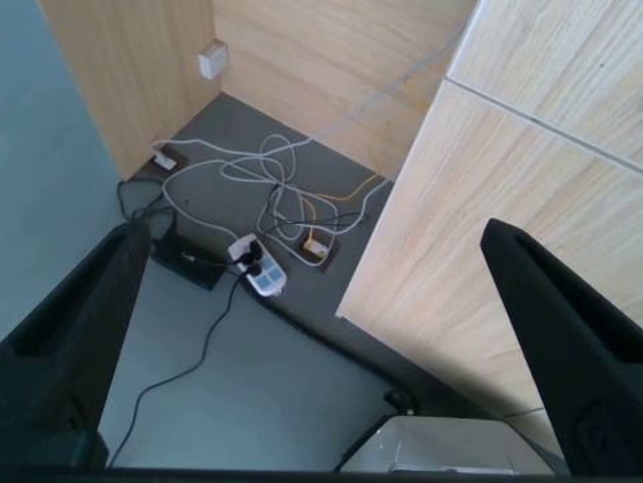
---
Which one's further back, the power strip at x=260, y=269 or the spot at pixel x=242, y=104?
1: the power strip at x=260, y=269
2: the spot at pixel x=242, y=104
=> 2
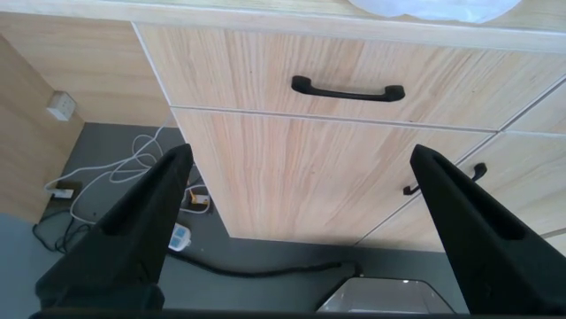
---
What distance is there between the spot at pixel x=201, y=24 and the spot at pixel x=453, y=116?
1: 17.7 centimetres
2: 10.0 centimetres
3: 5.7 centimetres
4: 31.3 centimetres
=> 4
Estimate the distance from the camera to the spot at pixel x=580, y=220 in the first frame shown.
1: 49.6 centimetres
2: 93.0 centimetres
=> 1
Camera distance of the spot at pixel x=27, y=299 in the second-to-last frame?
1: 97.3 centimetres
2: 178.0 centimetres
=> 1
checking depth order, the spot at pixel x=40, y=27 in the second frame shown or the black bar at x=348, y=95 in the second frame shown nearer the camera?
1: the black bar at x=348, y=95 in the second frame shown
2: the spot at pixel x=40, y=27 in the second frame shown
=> 1
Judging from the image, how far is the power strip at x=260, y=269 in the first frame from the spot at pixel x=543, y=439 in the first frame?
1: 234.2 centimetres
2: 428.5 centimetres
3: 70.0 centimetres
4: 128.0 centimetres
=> 3
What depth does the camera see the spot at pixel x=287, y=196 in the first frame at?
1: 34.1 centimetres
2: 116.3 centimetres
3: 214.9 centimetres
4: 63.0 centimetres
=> 2
